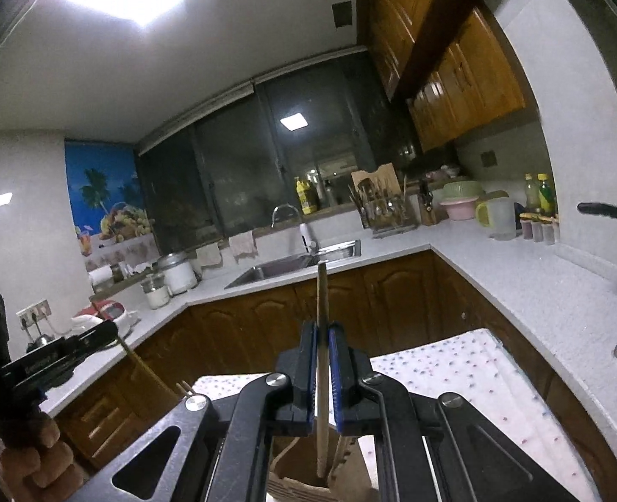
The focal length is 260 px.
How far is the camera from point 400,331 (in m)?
1.264

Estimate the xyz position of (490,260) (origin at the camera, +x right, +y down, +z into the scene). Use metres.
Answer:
(0.591, 0.027, 0.698)

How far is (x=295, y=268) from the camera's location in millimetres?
1505

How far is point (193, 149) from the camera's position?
2.009 metres

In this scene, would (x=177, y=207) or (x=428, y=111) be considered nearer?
(x=428, y=111)

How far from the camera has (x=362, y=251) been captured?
134.3 centimetres

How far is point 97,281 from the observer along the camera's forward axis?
4.295 ft

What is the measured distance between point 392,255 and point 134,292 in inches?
69.08

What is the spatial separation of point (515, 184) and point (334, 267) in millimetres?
1037

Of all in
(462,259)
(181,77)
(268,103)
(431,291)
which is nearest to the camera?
(462,259)

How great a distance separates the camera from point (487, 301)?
568 mm

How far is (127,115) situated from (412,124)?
2.204 metres

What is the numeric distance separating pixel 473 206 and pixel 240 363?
167.9cm

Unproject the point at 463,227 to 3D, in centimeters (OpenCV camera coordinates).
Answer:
(81.1, -12.9, 119.5)

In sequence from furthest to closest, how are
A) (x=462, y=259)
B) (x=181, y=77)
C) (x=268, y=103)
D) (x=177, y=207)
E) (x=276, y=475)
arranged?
(x=177, y=207), (x=268, y=103), (x=181, y=77), (x=462, y=259), (x=276, y=475)

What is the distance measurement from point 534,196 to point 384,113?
128.1 cm

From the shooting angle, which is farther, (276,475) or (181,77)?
(181,77)

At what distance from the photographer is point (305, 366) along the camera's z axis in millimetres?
82

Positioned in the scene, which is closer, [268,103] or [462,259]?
[462,259]

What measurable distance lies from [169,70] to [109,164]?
1.020m

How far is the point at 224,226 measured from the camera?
2.096 meters

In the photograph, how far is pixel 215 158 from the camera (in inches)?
79.00

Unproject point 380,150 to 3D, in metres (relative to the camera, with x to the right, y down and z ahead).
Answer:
(0.509, -0.724, 1.735)
